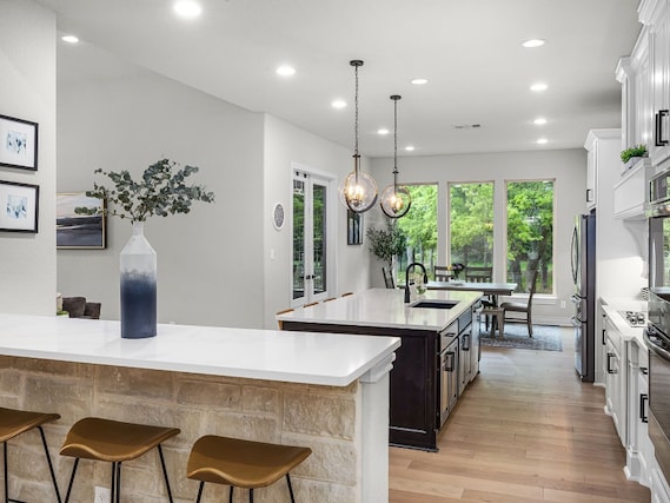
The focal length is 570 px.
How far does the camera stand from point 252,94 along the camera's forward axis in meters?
5.45

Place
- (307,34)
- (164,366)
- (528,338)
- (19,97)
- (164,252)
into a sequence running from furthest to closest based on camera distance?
1. (528,338)
2. (164,252)
3. (307,34)
4. (19,97)
5. (164,366)

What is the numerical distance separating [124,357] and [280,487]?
0.71 meters

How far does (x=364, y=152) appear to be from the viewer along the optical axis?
9458mm

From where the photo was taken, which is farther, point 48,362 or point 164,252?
point 164,252

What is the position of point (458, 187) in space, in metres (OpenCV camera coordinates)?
(2.11, -1.09, 9.69)

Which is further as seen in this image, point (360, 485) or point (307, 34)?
point (307, 34)

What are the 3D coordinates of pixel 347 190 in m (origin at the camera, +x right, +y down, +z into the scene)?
(0.11, -0.52, 4.82)

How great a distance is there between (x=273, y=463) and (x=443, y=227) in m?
8.28

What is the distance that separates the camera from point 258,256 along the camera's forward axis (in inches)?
246

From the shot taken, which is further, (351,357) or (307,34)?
(307,34)

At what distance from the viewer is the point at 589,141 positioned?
574cm

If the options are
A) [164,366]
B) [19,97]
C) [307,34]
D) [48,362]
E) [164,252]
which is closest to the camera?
[164,366]

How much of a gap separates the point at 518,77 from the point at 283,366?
4.00m

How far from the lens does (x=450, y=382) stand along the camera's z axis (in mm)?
4195

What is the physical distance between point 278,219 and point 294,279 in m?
0.93

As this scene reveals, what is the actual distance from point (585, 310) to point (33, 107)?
4.85 metres

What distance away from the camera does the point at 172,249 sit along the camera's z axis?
6.52 m

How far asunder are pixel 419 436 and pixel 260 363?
2.32 metres

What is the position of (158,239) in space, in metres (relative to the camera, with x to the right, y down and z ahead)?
(-2.04, -0.14, 6.57)

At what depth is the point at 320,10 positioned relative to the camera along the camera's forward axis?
3.42 m

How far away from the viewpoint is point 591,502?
3.00 metres

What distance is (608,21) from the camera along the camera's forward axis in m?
3.58
